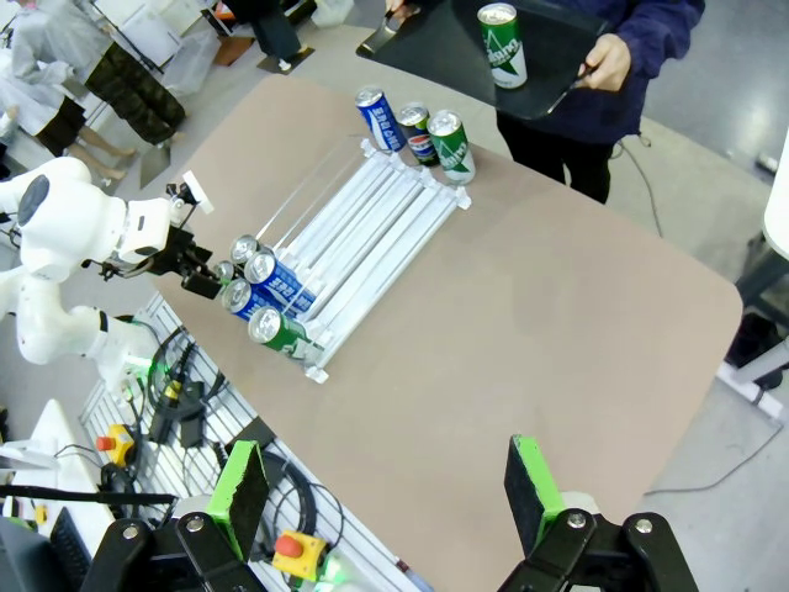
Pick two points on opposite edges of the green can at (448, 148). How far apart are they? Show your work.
True size ~ 5.1 cm
Opposite edges: (437, 152), (468, 141)
Size in pixels = sqrt((468 - 437)**2 + (152 - 141)**2) = 33 px
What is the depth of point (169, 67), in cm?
294.4
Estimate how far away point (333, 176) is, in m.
0.832
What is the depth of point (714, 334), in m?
0.522
